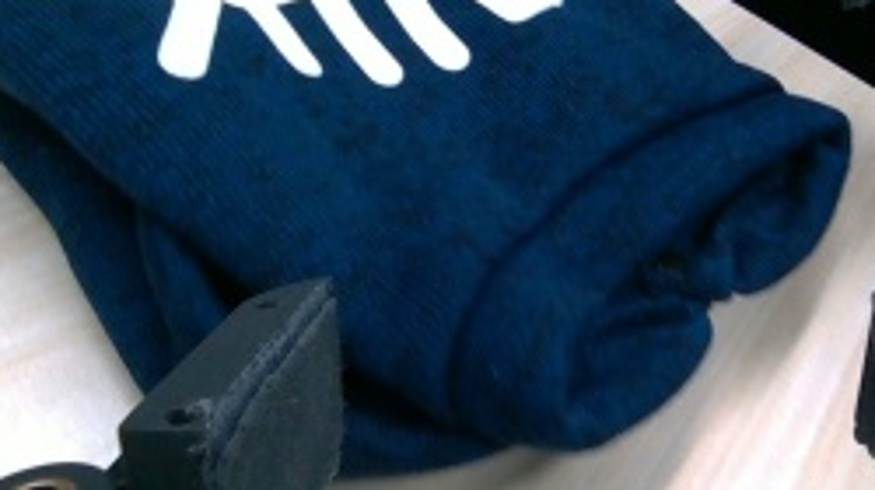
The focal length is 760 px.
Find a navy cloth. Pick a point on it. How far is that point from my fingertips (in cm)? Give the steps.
Where the fingertips would meet: pixel (600, 330), depth ~ 11.4 cm
Navy cloth: pixel (393, 99), depth ~ 18.6 cm
Forward = object depth - fingertip depth = 18.6 - 11.4 = 7.2 cm
Right of the fingertips ~ -4.4 cm
Down from the fingertips ~ -5.2 cm
Distance = sqrt(forward**2 + right**2 + down**2) = sqrt(7.2**2 + (-4.4)**2 + (-5.2)**2) = 9.9 cm
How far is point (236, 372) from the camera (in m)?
0.072
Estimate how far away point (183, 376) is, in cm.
7.2
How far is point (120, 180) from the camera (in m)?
0.145
